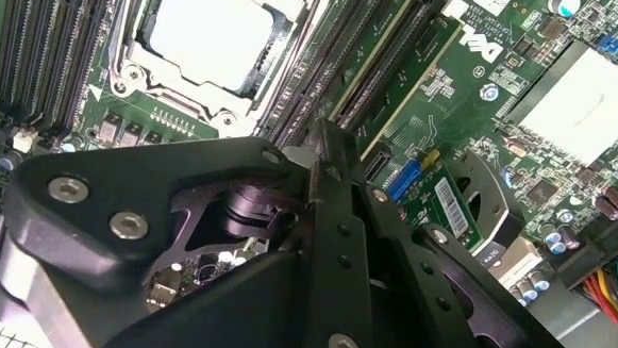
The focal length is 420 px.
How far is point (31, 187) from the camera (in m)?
0.070
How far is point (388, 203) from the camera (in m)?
0.132
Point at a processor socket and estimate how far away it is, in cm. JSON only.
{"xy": [221, 16], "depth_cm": 17.1}
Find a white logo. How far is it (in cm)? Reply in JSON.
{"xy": [477, 42], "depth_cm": 18.0}
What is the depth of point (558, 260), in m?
0.232
